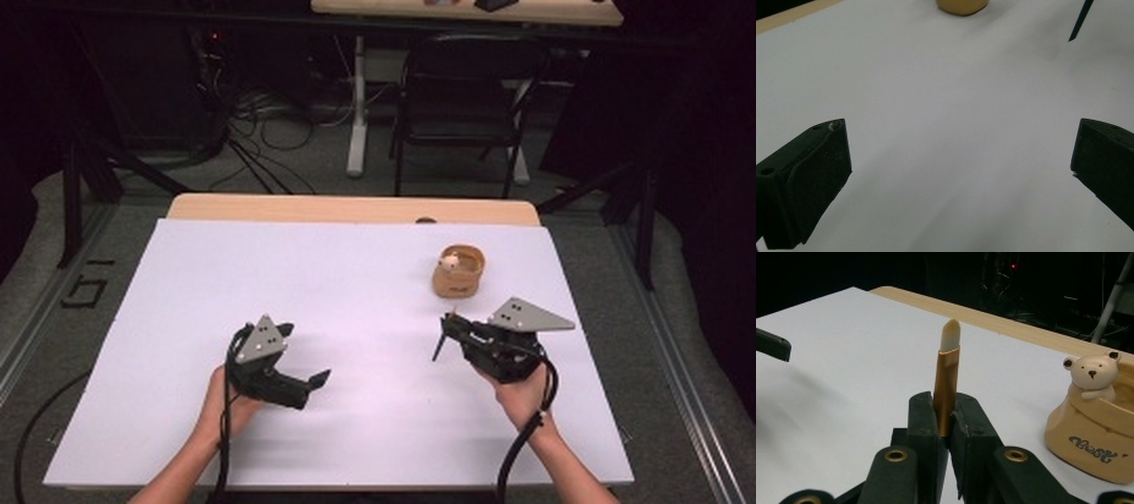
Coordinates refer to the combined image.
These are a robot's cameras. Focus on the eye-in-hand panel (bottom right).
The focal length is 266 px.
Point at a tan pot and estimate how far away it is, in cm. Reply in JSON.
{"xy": [1111, 436], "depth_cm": 19.2}
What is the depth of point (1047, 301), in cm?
183.8
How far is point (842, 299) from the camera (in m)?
0.587
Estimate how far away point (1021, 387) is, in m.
0.324
